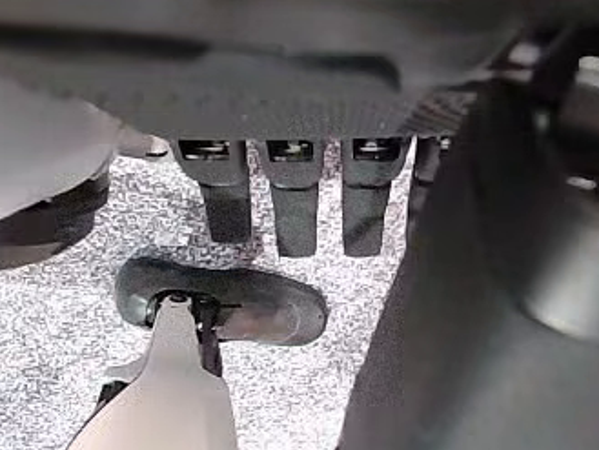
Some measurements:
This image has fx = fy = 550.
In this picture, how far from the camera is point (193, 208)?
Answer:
21.6 inches.
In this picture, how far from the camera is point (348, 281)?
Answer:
22.8 inches.
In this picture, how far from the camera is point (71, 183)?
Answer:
6.6 inches.
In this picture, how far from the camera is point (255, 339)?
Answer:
22.1 inches.
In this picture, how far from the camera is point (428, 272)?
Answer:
2.7 inches.
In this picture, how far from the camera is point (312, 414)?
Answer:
24.8 inches.
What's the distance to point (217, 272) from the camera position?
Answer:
22.2 inches.
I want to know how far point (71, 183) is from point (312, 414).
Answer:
20.6 inches.
